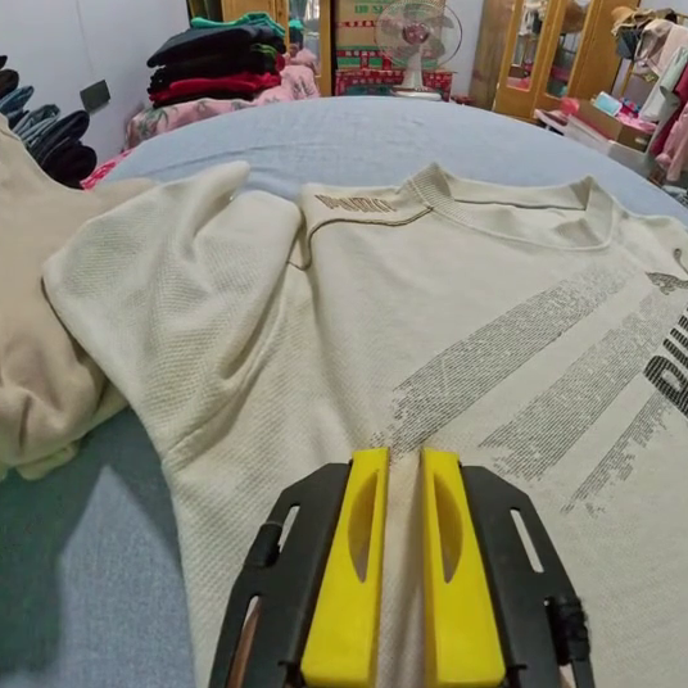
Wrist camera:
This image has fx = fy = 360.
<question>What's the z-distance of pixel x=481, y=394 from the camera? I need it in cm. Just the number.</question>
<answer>21.2</answer>
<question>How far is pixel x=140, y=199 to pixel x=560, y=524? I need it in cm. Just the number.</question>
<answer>35.0</answer>
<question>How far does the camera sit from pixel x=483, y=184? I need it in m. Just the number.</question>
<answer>0.400</answer>
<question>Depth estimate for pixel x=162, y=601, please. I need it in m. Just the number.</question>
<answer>0.144</answer>
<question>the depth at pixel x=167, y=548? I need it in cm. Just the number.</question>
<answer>16.3</answer>
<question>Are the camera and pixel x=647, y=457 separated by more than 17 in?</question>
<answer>no</answer>
